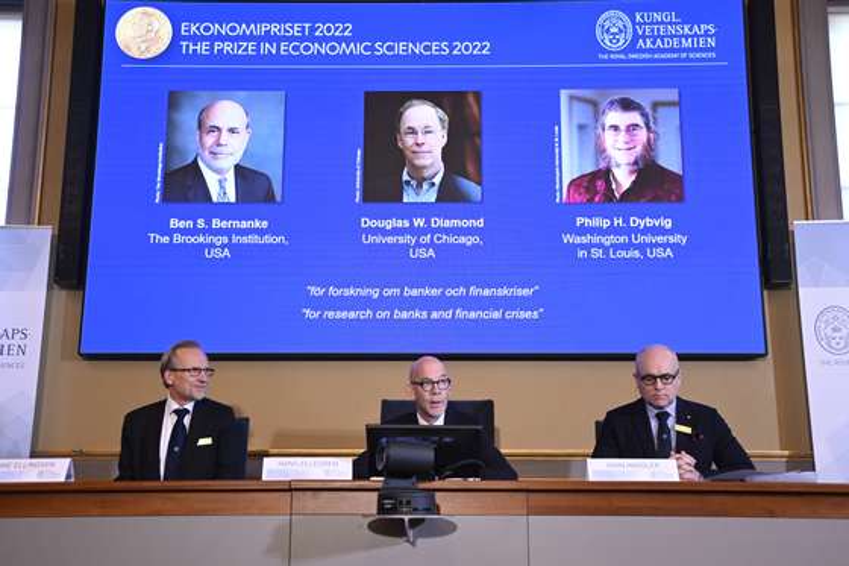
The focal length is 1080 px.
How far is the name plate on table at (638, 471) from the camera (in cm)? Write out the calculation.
Endpoints: (586, 469), (678, 470)
True size ≈ 28.3 cm
Apparent size = √((678 − 586)² + (470 − 469)²) = 92 px
Distance from the camera = focal length × true size ÷ apparent size = 1080 × 28.3 ÷ 92 = 332.2 cm
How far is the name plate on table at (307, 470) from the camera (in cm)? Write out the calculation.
Endpoints: (261, 468), (352, 468)
True size ≈ 27.7 cm
Apparent size = 352 − 261 = 91 px
Distance from the camera = focal length × true size ÷ apparent size = 1080 × 27.7 ÷ 91 = 328.7 cm
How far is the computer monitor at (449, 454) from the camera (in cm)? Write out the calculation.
Endpoints: (363, 451), (483, 453)
True size ≈ 38.6 cm
Apparent size = √((483 − 363)² + (453 − 451)²) = 120 px
Distance from the camera = focal length × true size ÷ apparent size = 1080 × 38.6 ÷ 120 = 347.4 cm
